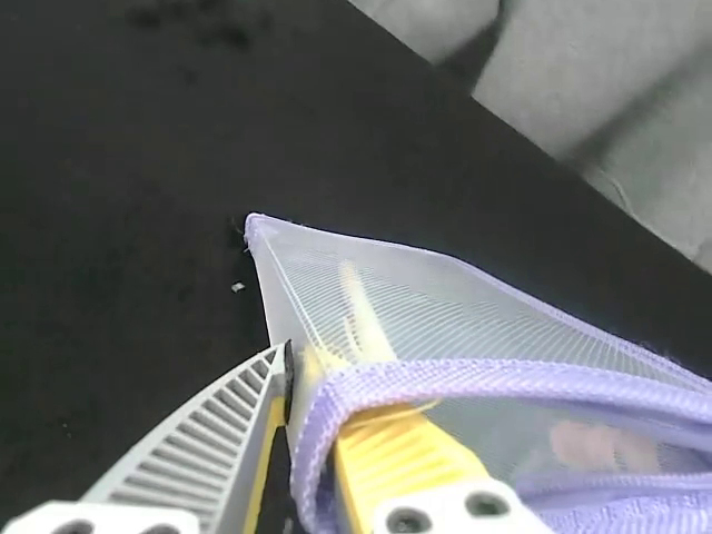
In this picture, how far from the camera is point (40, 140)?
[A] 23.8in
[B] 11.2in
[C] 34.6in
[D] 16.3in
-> [B]
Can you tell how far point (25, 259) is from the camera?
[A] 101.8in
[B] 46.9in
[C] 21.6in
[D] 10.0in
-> [D]
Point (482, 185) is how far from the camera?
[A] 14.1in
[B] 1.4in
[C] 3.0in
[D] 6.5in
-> [A]
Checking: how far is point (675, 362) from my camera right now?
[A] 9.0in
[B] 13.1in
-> [B]
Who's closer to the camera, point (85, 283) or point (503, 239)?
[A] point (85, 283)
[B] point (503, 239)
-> [A]
